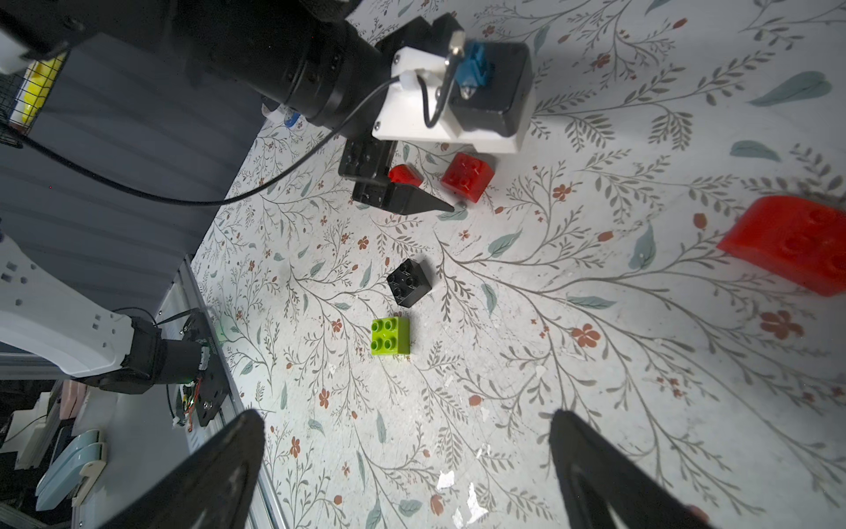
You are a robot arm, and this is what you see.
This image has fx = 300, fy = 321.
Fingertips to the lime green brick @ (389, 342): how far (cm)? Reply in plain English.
I'd put it at 18.2 cm.
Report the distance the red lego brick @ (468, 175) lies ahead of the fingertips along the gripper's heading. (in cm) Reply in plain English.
Around 22.1 cm to go.
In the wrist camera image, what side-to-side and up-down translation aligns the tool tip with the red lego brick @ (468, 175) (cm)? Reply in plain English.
The move is 5.3 cm right and 2.9 cm up.
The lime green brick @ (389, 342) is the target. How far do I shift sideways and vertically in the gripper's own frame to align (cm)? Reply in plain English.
In the gripper's own frame, pointing the fingers straight at the lime green brick @ (389, 342) calls for a shift of 2.1 cm left and 9.9 cm down.
